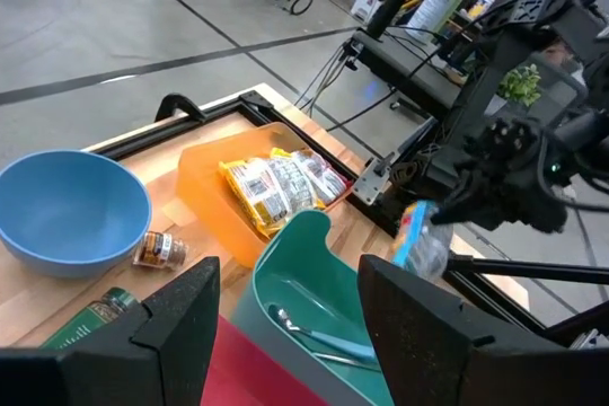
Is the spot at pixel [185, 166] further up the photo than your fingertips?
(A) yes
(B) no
(A) yes
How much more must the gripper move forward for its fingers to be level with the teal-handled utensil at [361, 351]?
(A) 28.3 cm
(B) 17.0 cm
(A) 28.3 cm
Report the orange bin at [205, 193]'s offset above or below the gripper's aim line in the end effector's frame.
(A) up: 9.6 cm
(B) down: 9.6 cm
(B) down: 9.6 cm
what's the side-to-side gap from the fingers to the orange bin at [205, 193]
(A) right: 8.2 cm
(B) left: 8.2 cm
(B) left: 8.2 cm
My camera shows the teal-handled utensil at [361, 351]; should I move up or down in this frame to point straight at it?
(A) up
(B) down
(B) down
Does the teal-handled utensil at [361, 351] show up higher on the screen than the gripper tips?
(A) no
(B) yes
(A) no
